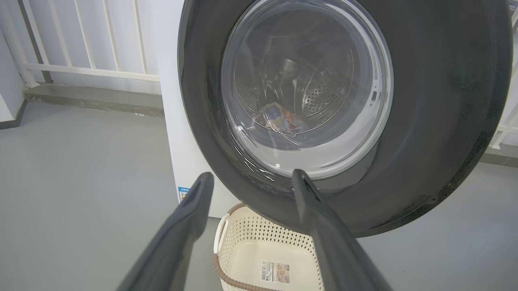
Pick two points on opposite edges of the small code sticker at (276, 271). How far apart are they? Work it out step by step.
True span ≈ 7.3 cm
Endpoints: (261, 270), (289, 273)
Span in pixels = √((289 − 261)² + (273 − 270)²) = 28 px
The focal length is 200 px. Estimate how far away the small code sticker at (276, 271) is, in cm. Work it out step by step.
Depth = focal length × true span / span in pixels = 200 × 7.3 / 28 = 52.1 cm
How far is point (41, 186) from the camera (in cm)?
66.4
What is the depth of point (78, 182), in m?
0.70
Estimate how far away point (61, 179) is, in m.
0.70
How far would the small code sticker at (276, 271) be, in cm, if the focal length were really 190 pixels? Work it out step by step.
Depth = focal length × true span / span in pixels = 190 × 7.3 / 28 = 49.5 cm
